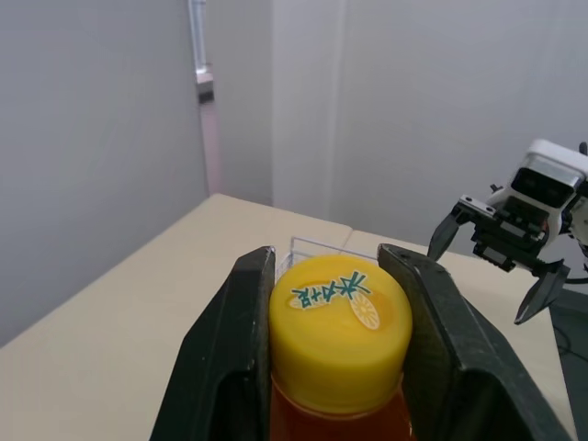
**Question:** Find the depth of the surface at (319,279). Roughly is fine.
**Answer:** Its depth is about 3 in.

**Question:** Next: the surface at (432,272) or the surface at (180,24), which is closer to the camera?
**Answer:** The surface at (432,272) is closer to the camera.

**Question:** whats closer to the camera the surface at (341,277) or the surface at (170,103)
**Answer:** The nearer one is the surface at (341,277).

